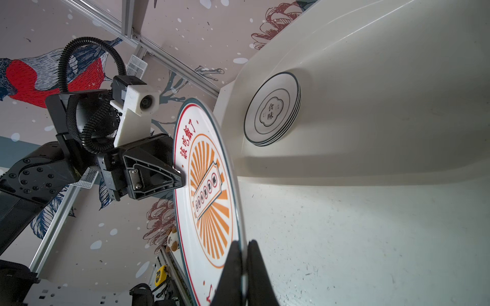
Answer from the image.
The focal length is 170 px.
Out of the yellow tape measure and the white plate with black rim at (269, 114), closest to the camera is the white plate with black rim.
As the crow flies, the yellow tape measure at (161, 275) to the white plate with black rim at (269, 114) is 64.2 cm.
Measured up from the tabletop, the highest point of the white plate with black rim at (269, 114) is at 3.2 cm.
